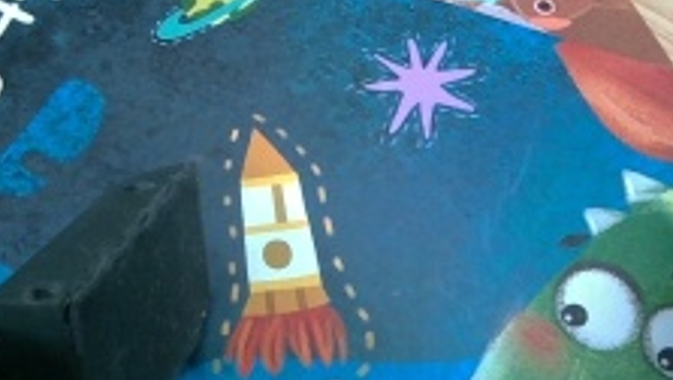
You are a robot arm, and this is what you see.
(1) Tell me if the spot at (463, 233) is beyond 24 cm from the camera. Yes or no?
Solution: no
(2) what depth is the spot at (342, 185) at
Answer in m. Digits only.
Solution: 0.112
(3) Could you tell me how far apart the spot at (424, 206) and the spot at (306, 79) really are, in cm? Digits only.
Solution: 3.4
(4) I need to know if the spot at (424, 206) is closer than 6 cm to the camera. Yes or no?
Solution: no
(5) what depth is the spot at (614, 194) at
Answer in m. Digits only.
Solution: 0.107
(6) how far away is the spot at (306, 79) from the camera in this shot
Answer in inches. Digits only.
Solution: 4.8
